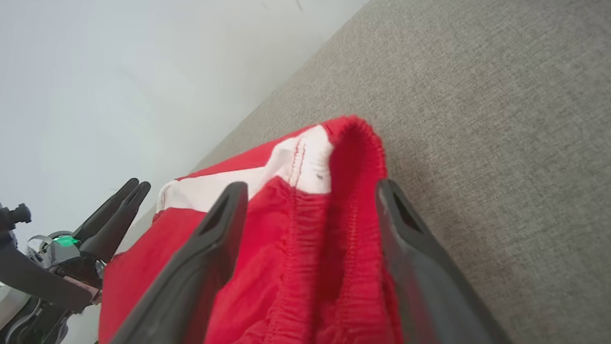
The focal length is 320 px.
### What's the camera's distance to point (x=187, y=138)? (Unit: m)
~0.582 metres

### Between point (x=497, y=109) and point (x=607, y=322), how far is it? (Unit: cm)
~8.1 centimetres

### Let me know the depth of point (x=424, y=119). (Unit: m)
~0.154 metres

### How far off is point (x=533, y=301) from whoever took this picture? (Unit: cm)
~9.7 centimetres

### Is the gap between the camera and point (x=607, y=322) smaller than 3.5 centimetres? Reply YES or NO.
NO

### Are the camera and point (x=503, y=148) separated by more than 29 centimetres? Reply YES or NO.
NO

